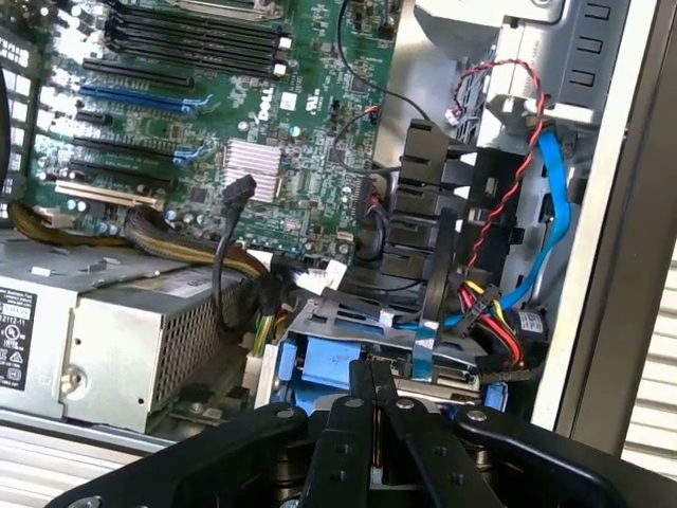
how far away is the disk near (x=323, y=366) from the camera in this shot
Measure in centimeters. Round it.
That's 21 centimeters.
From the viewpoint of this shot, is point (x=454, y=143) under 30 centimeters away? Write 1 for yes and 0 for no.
1
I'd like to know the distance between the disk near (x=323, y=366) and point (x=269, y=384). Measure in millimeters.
Around 29 millimeters, point to point.
